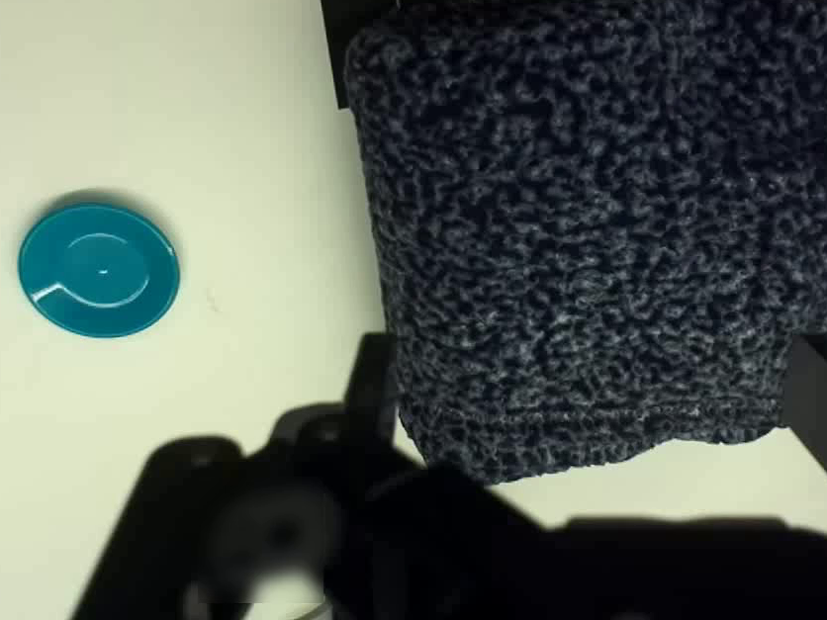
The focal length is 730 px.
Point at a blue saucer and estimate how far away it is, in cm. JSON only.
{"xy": [99, 271], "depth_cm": 49.0}
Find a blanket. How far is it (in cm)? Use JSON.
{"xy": [622, 206], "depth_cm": 40.3}
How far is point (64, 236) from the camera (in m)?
0.477
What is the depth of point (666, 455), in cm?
64.8
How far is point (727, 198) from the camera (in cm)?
40.3
